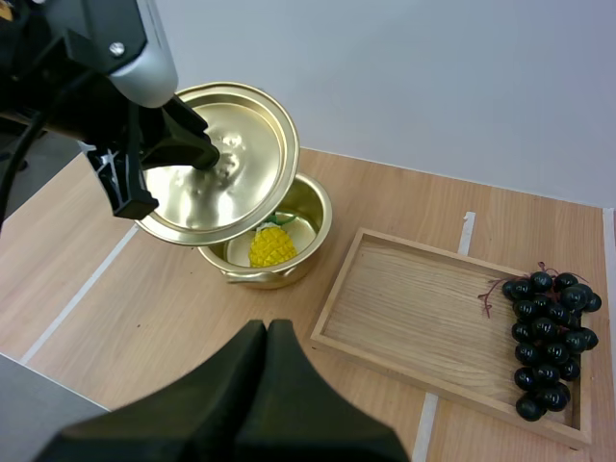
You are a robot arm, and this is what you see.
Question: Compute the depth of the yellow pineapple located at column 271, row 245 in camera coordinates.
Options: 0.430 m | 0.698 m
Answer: 0.430 m

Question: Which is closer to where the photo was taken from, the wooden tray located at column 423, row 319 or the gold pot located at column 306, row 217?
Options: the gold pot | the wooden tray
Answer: the wooden tray

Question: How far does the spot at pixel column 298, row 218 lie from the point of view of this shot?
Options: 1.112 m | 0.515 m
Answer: 0.515 m

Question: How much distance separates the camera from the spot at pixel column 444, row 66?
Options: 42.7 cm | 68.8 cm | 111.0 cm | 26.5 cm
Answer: 42.7 cm

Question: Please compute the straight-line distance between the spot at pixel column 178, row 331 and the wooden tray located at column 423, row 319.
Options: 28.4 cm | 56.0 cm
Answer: 28.4 cm

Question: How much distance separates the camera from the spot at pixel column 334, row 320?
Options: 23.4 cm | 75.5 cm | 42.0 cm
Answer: 42.0 cm

